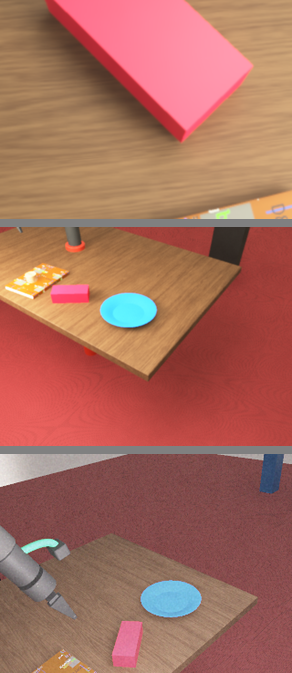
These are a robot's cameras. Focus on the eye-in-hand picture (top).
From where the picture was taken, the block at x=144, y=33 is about 31.4 centimeters away.
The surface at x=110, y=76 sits 34.9 centimeters from the camera.
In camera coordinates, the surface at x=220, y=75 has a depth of 30.9 centimeters.
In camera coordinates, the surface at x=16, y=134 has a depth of 33.9 centimeters.
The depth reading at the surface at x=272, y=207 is 31.7 centimeters.
